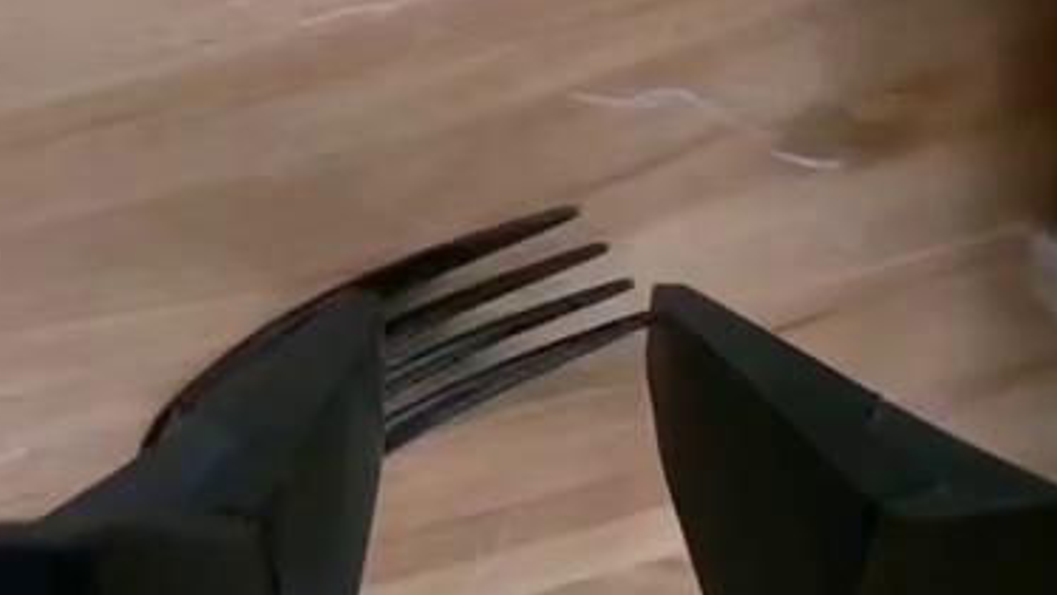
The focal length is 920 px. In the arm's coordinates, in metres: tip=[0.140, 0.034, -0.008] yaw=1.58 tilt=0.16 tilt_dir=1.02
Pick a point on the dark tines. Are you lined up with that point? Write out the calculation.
Dark tines: pixel (500, 284)
Going straight down, the gripper lands at: (502, 283)
Gap right in the image ≈ 0.000 m
Gap up in the image ≈ 0.000 m
Image right, in the arm's axes = (cos(yaw), sin(yaw)) = (cos(1.58), sin(1.58)) = (-0.009, 1.000)
Image up, in the arm's axes = (-sin(yaw), cos(yaw)) = (-1.000, -0.009)
Move = gap right × image right + gap up × image up = 0.000 × (-0.009, 1.000) + 0.000 × (-1.000, -0.009) = (0.000, 0.000) m
New position = tip + move = (0.140, 0.034) + (0.000, 0.000) = (0.140, 0.034) m
Distance to move = √(0.000² + 0.000²) = 0.000 m
Lined up (within 0.02 m)? 0.000 < 0.02, so yes
